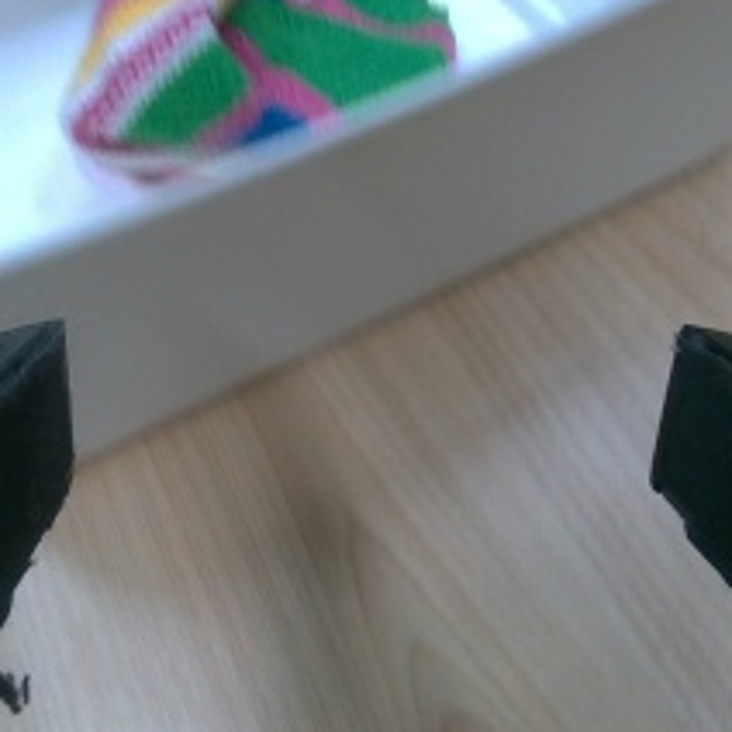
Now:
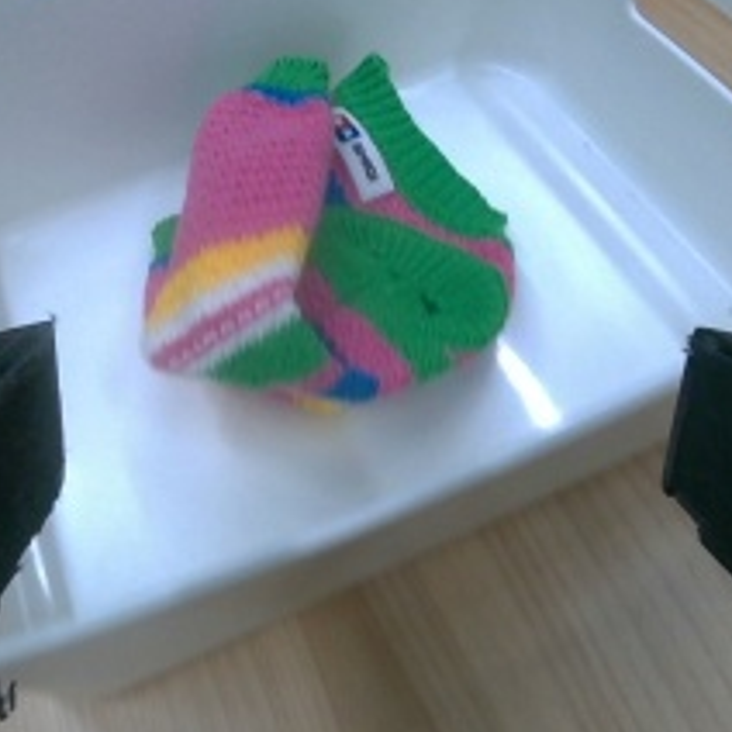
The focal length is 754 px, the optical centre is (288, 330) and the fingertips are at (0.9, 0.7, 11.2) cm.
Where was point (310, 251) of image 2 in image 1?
[233, 2]
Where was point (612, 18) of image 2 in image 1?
out of view
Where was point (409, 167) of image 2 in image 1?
out of view
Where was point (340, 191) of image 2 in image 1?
out of view
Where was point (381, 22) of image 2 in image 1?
out of view
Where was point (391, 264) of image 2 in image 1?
[328, 45]
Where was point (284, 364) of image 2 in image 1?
[205, 98]
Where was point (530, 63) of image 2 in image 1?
out of view
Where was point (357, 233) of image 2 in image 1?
[291, 21]
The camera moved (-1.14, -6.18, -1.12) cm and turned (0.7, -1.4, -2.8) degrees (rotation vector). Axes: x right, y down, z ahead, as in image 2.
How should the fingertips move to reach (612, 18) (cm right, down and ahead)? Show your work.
Same point in image 1: out of view, so can't triangulate
Depth by eye ≈ 26.7 cm
Right of the camera ≈ 11.6 cm
Down from the camera ≈ -11.2 cm
From the fingertips = (right, down, depth) − fingertips = (11.6, -11.2, 26.7) − (0.9, 0.7, 11.2) = (10.7, -11.9, 15.5) cm
If I closed now, would that point be between the fingertips? no
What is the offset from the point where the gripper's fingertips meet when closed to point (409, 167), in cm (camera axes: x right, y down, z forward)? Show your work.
Same point in image 1: out of view, so can't triangulate
Depth by eye ≈ 26.5 cm
Right of the camera = (x − centre x) × depth / focal length = (409 − 288) × 26.5 / 754 = 4.3 cm
Down from the camera = (y − centre y) × depth / focal length = (167 − 330) × 26.5 / 754 = -5.7 cm
From the fingertips = (right, down, depth) − fingertips = (4.3, -5.7, 26.5) − (0.9, 0.7, 11.2) = (3.4, -6.4, 15.3) cm
If I closed now, would that point be between the fingertips? no
